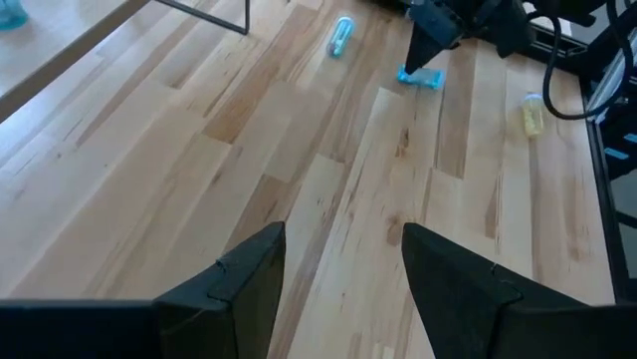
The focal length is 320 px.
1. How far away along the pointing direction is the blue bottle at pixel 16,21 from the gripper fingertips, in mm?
Around 120 millimetres.
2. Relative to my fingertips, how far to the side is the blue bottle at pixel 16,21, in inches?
7.7 inches left.
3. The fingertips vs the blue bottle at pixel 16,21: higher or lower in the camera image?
Lower.
